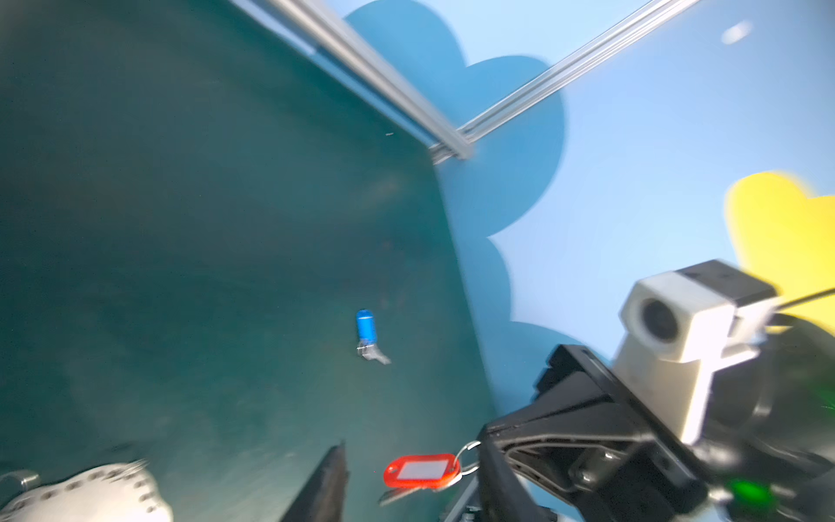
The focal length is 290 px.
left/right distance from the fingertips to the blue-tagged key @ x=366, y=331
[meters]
0.059 meters to the left

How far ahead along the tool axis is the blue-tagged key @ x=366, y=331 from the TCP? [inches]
about 11.1 inches

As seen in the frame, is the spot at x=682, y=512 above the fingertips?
no

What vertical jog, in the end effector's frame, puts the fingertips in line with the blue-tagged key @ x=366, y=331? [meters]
0.147 meters down

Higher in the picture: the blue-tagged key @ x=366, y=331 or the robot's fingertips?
the blue-tagged key @ x=366, y=331

